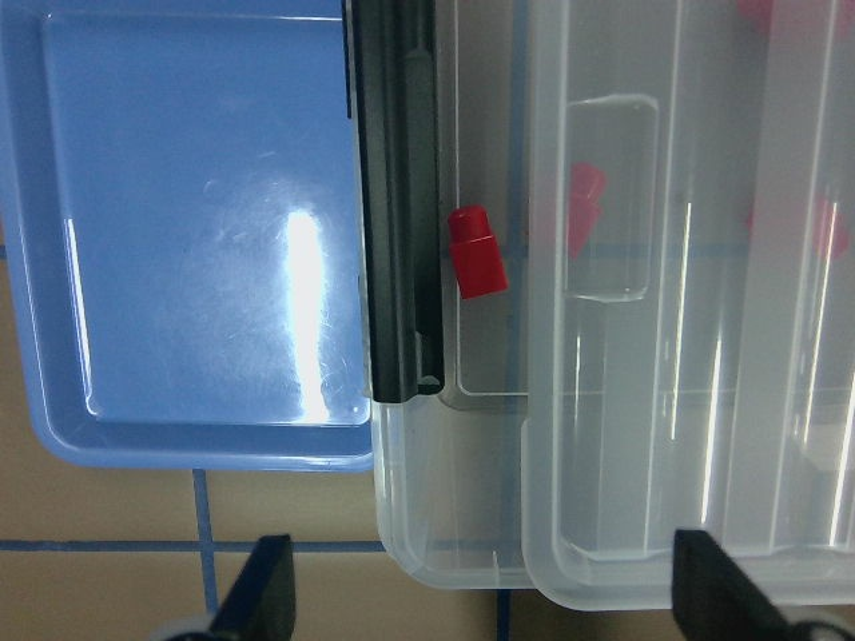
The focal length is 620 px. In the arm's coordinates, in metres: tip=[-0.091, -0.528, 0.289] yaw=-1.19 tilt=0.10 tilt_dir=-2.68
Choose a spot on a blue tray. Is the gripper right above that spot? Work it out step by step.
Blue tray: pixel (179, 194)
Spot straight below the gripper: (447, 318)
Offset right in the picture ~ -0.182 m
Offset up in the picture ~ 0.091 m
Picture right, in the arm's axes = (cos(yaw), sin(yaw)) = (cos(-1.19), sin(-1.19)) = (0.372, -0.928)
Picture up, in the arm's axes = (-sin(yaw), cos(yaw)) = (0.928, 0.372)
Move = offset right * picture right + offset up * picture up = -0.182 * (0.372, -0.928) + 0.091 * (0.928, 0.372) = (0.017, 0.203) m
Goal = tip + move = (-0.091, -0.528) + (0.017, 0.203) = (-0.074, -0.325) m
Length of the move = sqrt(0.017**2 + 0.203**2) = 0.204 m
Lined up (within 0.02 m)? 0.204 >= 0.02, so no
